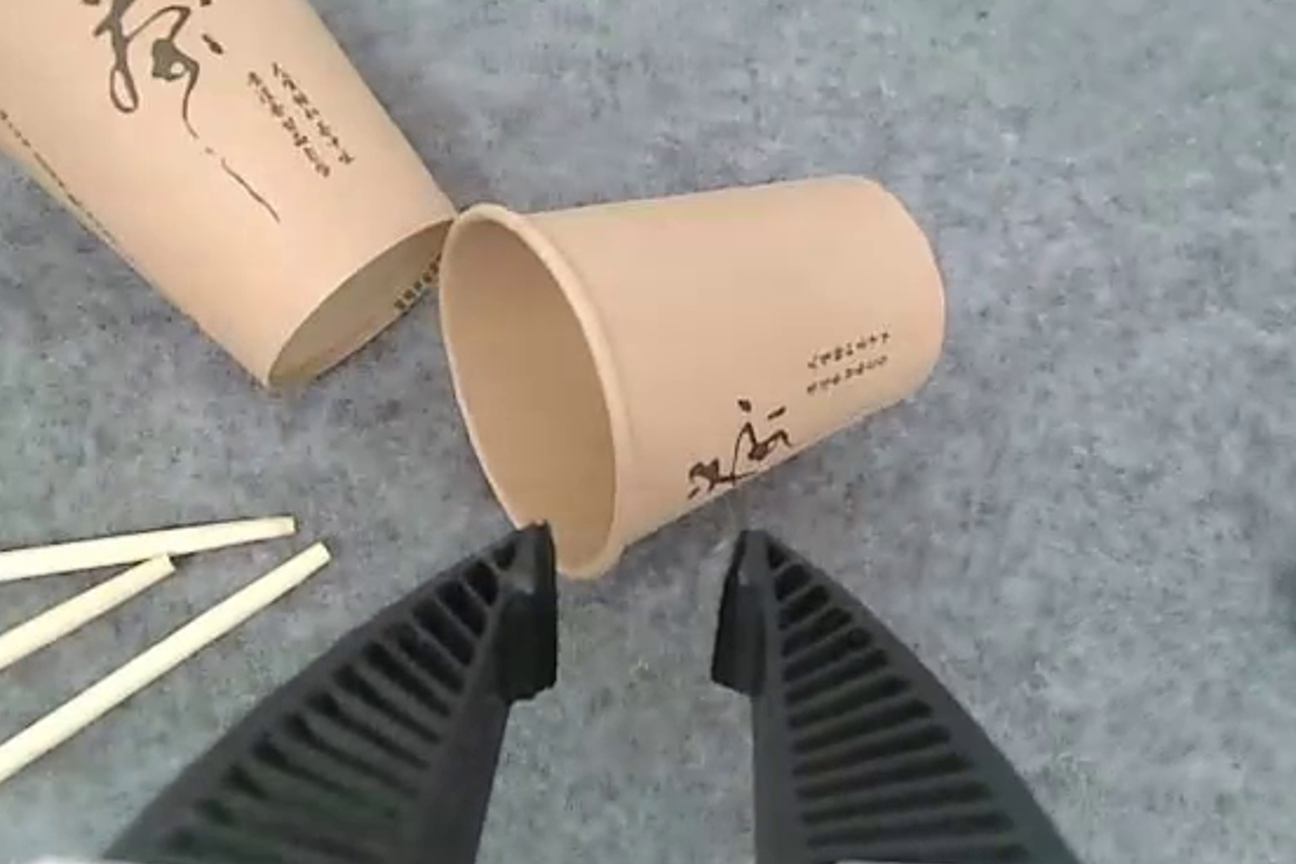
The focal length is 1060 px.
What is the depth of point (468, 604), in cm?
11.2
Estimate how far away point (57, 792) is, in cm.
19.7
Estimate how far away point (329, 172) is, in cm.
19.5
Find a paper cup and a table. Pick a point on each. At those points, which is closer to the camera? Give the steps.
Paper cup: pixel (691, 369), depth: about 17.9 cm
Table: pixel (1092, 52), depth: about 31.6 cm
Depths: 17.9 < 31.6
Closer to the camera: paper cup
